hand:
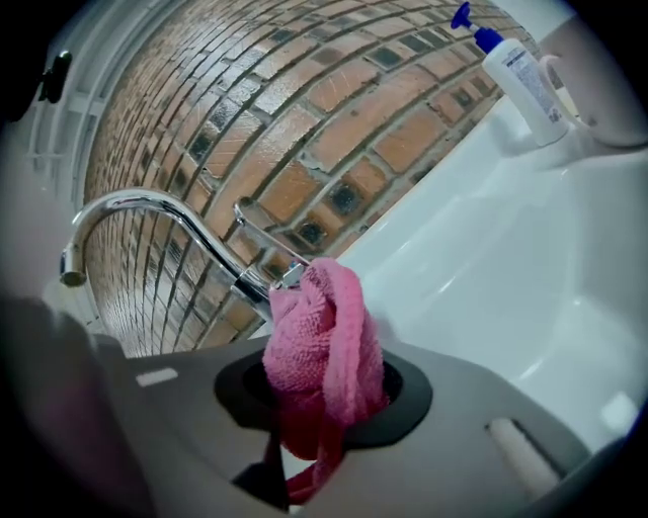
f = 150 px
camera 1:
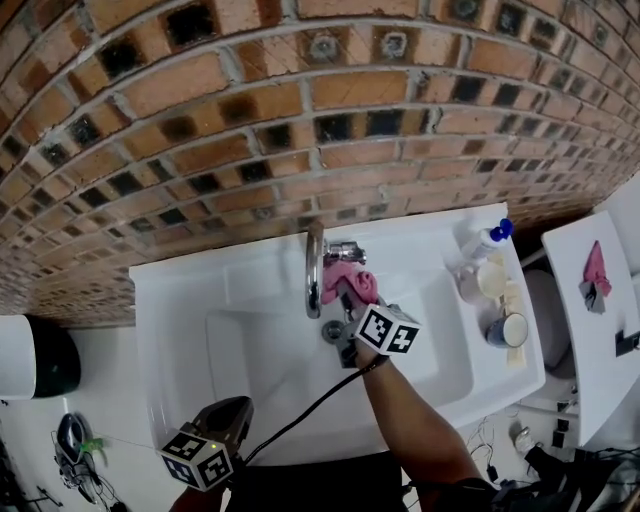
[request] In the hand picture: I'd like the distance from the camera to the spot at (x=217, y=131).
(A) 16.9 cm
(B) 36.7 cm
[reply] A
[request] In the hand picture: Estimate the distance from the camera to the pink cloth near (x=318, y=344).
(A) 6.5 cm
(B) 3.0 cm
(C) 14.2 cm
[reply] A
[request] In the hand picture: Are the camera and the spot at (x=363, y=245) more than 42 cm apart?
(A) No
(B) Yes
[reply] A
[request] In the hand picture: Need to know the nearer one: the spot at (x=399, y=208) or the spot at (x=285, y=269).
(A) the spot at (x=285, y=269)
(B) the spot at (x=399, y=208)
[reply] B
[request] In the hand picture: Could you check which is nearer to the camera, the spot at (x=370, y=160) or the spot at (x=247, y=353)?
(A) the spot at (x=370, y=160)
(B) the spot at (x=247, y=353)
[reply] B
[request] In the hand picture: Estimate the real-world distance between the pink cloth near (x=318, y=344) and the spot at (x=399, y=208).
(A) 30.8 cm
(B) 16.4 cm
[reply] B
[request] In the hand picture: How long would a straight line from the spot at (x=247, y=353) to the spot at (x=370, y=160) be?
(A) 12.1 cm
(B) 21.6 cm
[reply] B
